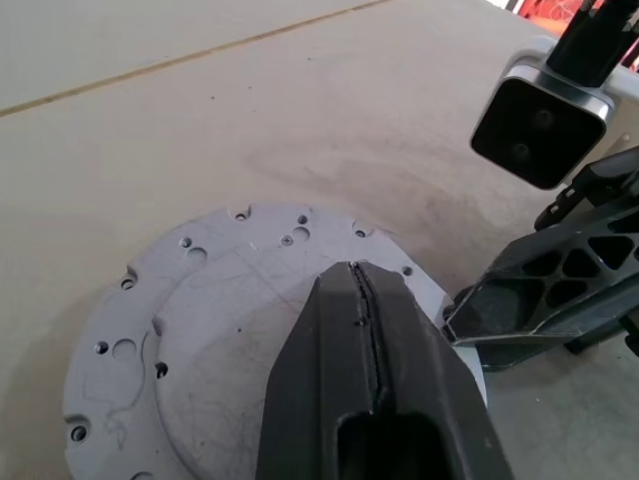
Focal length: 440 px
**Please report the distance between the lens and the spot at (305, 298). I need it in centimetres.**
It's roughly 10.4 centimetres from the lens.

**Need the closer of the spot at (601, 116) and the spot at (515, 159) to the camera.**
That's the spot at (601, 116).

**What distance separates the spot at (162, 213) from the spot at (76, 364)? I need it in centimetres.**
The distance is about 8.0 centimetres.

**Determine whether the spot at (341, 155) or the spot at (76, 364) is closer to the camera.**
That's the spot at (76, 364).

